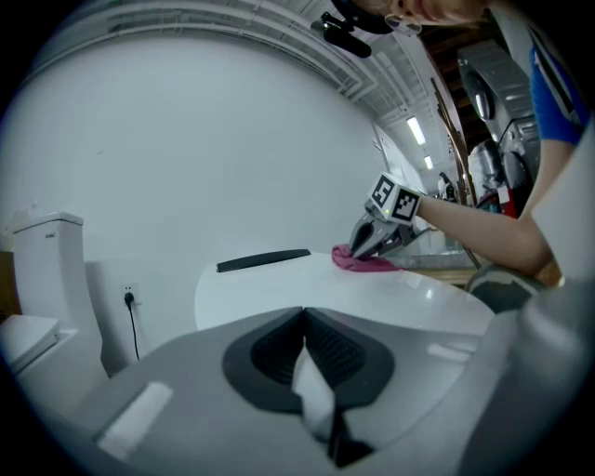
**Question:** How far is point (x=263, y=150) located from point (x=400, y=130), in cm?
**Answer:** about 382.9 cm

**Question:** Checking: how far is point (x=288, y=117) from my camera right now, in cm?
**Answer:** about 84.0 cm

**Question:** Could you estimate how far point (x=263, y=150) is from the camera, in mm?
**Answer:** about 702 mm

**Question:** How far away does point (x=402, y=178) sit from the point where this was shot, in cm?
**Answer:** about 229.1 cm

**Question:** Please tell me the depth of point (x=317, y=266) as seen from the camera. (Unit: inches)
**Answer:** about 13.5 in

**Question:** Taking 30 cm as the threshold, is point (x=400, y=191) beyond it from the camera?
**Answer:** no

